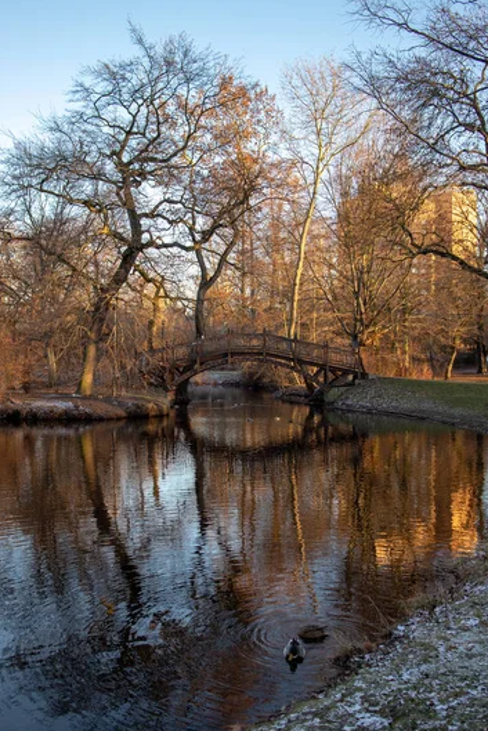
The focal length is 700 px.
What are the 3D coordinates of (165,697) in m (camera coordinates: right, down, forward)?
(-0.72, 3.01, 6.28)

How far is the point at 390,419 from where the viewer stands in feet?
100.0

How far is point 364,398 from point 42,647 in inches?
1123

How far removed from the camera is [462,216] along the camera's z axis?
1401 inches

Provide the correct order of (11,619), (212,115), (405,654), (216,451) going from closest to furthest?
(405,654) < (11,619) < (216,451) < (212,115)

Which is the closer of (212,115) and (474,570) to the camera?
(474,570)

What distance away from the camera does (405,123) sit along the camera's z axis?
58.9ft

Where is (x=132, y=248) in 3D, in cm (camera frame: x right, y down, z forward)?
(-477, -500, 2982)

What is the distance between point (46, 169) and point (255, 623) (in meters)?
23.6

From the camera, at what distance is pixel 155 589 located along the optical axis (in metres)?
9.12

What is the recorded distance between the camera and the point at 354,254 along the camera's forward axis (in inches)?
1438

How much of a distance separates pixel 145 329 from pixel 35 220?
1349 centimetres

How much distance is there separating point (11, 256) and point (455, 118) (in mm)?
23222

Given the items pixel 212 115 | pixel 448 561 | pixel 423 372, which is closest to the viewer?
pixel 448 561

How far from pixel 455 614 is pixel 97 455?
1463 centimetres

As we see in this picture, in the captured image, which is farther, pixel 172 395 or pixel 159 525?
pixel 172 395

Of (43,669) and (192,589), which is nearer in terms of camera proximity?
(43,669)

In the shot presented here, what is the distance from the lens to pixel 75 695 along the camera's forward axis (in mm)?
6382

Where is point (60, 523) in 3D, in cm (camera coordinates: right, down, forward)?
(-332, 284, 1253)

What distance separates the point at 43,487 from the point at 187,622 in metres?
8.67

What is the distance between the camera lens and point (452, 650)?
607cm

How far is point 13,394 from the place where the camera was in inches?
1228

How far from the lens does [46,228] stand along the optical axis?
111ft
